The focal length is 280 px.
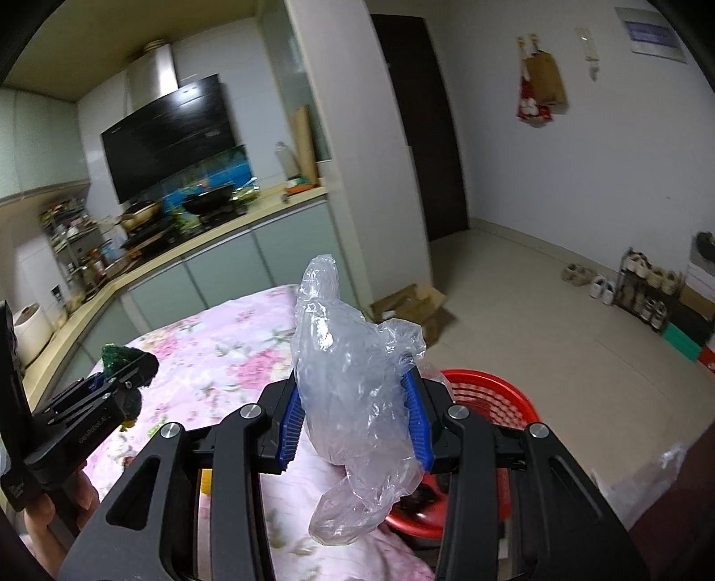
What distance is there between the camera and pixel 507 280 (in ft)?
5.011

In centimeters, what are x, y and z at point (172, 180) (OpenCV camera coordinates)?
(-114.2, -71.2, 133.9)

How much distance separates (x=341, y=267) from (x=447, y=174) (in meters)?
1.376

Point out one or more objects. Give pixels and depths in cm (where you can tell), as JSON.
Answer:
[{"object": "basket", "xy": [486, 397], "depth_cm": 29.8}, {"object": "crumpled clear plastic bag", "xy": [352, 393]}, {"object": "cardboard box", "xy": [415, 308], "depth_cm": 115.1}, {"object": "rack", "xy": [643, 285]}]

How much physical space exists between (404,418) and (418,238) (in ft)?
3.798

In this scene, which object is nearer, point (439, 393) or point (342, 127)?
point (439, 393)

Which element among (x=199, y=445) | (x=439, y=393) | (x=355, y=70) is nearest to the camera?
(x=199, y=445)

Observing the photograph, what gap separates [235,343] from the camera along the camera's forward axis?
17.84 inches

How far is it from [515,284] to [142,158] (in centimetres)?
238.1

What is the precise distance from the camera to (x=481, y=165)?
190.2 cm

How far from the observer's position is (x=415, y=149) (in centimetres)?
189.2

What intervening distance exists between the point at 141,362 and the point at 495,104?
221.8 cm

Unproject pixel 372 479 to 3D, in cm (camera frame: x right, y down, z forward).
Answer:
(0.7, 7.6, 9.4)

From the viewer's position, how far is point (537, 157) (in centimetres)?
137.7

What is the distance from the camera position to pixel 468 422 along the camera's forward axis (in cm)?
6.8

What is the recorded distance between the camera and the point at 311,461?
242 mm

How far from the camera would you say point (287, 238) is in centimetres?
124.6

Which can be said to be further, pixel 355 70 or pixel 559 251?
pixel 559 251
